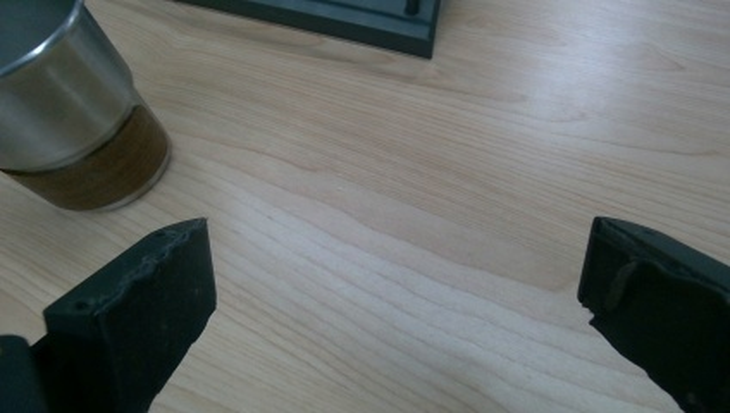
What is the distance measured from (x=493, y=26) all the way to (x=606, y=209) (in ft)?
0.47

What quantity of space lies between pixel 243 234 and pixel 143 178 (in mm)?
59

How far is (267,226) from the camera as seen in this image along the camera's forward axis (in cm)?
18.1

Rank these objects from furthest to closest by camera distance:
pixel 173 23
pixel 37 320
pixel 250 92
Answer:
pixel 173 23 → pixel 250 92 → pixel 37 320

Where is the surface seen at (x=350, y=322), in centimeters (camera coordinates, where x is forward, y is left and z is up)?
(15.7, 0.6, -4.9)

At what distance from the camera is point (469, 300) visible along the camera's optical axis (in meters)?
0.16

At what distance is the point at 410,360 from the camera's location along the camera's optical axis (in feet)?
0.49

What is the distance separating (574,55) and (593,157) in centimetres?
7.9

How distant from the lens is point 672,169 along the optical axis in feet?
0.62

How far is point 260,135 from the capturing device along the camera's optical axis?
0.691 feet

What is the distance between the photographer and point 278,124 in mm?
214

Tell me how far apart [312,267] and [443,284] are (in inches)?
2.31

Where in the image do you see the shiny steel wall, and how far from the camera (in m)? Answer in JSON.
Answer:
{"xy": [73, 110], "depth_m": 0.141}

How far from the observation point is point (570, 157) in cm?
19.4

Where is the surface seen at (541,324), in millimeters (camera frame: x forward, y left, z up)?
(153, -73, -49)

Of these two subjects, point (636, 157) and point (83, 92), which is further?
point (636, 157)

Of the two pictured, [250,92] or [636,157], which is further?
[250,92]

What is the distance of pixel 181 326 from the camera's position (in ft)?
0.24
